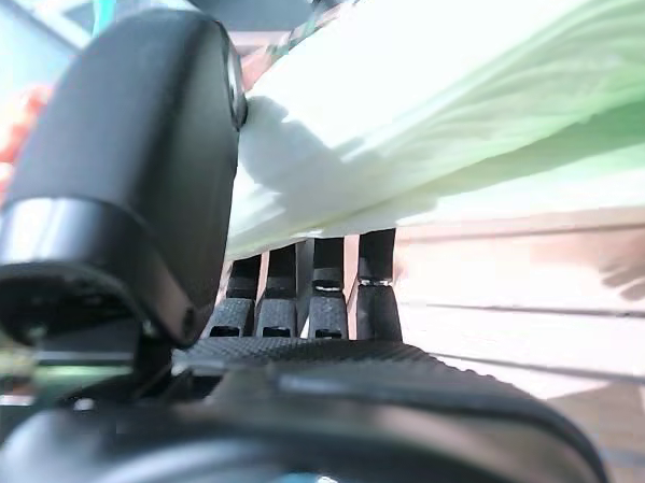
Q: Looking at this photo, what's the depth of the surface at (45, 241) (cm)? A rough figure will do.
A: 4 centimetres
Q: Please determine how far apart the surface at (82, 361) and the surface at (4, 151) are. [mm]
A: 412 millimetres
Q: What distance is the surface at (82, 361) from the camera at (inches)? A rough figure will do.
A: 2 inches
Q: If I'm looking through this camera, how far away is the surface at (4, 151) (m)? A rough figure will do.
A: 0.31 metres
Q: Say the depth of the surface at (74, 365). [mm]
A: 45 millimetres
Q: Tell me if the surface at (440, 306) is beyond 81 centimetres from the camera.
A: no
